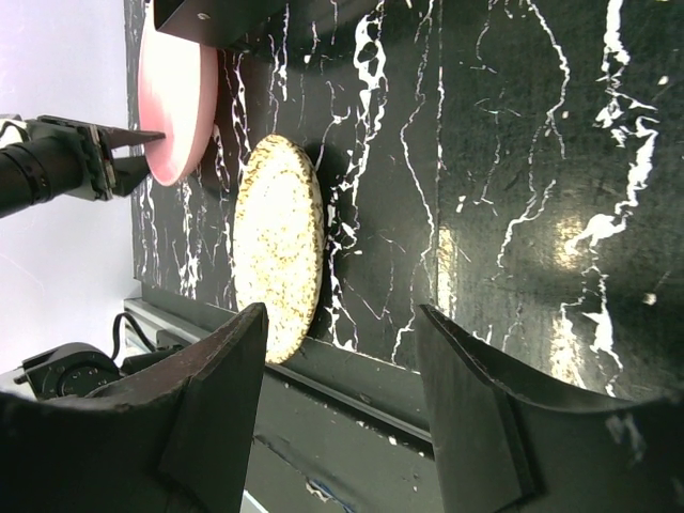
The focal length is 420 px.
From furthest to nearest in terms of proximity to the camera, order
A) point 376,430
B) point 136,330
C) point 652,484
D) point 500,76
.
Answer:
1. point 136,330
2. point 376,430
3. point 500,76
4. point 652,484

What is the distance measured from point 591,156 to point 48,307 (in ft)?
2.447

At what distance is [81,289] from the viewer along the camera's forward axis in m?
0.669

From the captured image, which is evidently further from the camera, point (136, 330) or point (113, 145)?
point (136, 330)

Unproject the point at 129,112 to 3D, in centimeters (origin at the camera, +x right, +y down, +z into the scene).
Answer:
(-32.9, -22.6, 63.1)

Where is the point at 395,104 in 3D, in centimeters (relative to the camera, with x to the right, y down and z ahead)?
(2.7, -8.6, 22.9)

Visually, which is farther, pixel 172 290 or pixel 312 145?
pixel 172 290

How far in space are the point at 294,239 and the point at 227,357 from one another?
207 mm

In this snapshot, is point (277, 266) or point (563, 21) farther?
point (277, 266)

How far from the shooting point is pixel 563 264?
0.546ft

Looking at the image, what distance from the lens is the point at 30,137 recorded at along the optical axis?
1.402ft

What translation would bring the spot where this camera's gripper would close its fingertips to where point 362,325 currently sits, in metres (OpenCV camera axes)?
(0.012, 0.020, 0.110)

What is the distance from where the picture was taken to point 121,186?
1.474 ft

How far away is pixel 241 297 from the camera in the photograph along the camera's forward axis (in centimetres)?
35.9

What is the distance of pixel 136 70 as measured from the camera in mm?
599

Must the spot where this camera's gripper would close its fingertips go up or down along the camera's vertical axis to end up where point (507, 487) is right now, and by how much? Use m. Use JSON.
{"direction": "down", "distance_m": 0.018}

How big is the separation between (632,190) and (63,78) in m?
0.769

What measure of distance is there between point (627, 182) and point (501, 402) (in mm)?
120

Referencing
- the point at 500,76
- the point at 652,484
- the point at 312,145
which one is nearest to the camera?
the point at 652,484

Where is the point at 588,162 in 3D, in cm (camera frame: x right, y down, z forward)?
(9.2, -3.7, 15.7)

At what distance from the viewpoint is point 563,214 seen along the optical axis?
16.5 centimetres

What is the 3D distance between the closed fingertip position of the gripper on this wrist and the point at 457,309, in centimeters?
8.0

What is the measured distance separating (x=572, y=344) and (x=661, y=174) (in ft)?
0.228

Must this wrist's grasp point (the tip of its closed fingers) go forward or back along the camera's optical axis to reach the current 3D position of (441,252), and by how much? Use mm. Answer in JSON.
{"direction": "forward", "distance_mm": 62}

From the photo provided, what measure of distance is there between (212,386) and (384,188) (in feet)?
0.568

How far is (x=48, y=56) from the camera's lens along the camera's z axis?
0.622m

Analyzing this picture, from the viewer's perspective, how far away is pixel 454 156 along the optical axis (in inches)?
7.98
